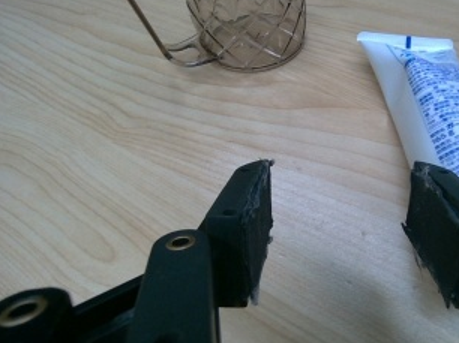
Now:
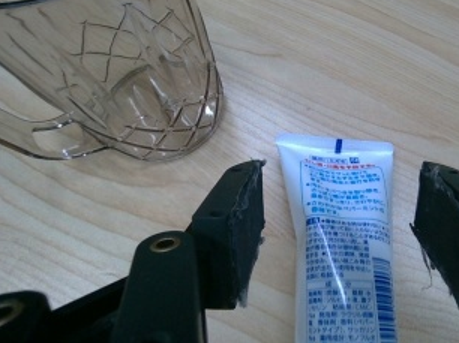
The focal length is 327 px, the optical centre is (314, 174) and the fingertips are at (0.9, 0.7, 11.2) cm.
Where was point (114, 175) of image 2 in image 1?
[223, 82]
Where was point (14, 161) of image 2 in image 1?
[140, 78]
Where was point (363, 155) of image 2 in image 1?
[429, 49]
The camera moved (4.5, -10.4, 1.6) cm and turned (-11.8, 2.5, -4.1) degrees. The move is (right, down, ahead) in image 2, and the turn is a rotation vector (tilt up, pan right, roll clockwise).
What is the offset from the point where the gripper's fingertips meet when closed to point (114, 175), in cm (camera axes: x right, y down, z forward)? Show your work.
Same point in image 1: (223, 82)
Lens distortion: small
Corrected for the turn = (223, 82) rotated by (11.8, -2.5, 4.1) degrees = (209, -6)
Disparity in y = -6 − 175 = -181 px
Pixels from centre = -6 − 174 = -180 px
Depth = (focal length × move down − pixels from centre × move ahead) ÷ disparity = (327 × (-10.4) − (-180) × 1.6) ÷ (-181) = (-3400.8 − (-288)) ÷ (-181) = -3112.8 ÷ (-181) = 17.2 cm
Right of the camera = (x − centre x) × depth ÷ focal length = (114 − 314) × 17.2 ÷ 327 = -10.5 cm
Down from the camera = (y − centre y) × depth ÷ focal length = (175 − 174) × 17.2 ÷ 327 = 0.1 cm
Offset = (right, down, depth) − fingertips = (-10.5, 0.1, 17.2) − (0.9, 0.7, 11.2) = (-11.4, -0.6, 6.0) cm
Between the fingers? no
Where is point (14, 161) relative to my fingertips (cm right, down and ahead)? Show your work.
Same point in image 1: (140, 78)
Lens distortion: small
Corrected for the turn = (140, 78) rotated by (11.8, -2.5, 4.1) degrees = (114, -20)
Disparity in y = -20 − 161 = -181 px
Pixels from centre = -20 − 174 = -194 px
Depth = (focal length × move down − pixels from centre × move ahead) ÷ disparity = (327 × (-10.4) − (-194) × 1.6) ÷ (-181) = (-3400.8 − (-310.4)) ÷ (-181) = -3090.4 ÷ (-181) = 17.1 cm
Right of the camera ≈ -15.9 cm
Down from the camera ≈ -0.7 cm
Offset = (right, down, depth) − fingertips = (-15.9, -0.7, 17.1) − (0.9, 0.7, 11.2) = (-16.8, -1.4, 5.9) cm
Between the fingers? no
